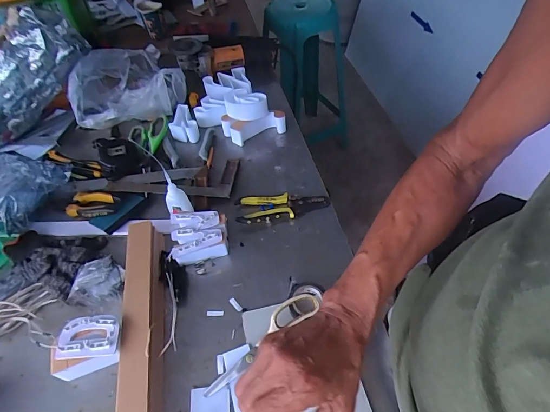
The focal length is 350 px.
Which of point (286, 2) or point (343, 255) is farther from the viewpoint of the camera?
point (286, 2)

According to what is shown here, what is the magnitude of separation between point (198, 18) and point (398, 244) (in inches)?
41.68

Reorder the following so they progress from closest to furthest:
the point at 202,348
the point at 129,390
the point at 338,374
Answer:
the point at 338,374
the point at 129,390
the point at 202,348

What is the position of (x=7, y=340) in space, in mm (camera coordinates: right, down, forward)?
(-404, 203, 529)

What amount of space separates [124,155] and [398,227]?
1.901 feet

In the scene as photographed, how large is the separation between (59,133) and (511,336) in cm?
95.2

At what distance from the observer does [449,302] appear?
0.315 meters

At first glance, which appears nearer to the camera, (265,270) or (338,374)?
(338,374)

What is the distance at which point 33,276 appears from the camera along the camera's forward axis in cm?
57.0

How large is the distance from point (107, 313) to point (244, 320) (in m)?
0.206

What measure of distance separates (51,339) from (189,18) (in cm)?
100.6

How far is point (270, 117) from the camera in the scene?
77.9 centimetres

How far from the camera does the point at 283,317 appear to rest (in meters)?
0.497

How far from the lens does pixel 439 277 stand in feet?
1.164

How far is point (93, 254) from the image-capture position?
59.3 centimetres

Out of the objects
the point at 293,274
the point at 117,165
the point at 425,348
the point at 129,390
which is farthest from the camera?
the point at 117,165

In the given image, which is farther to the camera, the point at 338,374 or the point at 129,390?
the point at 129,390

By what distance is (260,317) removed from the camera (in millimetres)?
523

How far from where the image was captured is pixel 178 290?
0.552m

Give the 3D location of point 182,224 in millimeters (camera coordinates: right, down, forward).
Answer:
(-156, 31, 591)

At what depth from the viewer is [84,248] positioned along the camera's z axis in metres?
0.593

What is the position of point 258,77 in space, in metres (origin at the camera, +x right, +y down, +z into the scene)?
(-0.049, -0.380, 1.035)

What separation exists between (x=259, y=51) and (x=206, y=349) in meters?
0.783
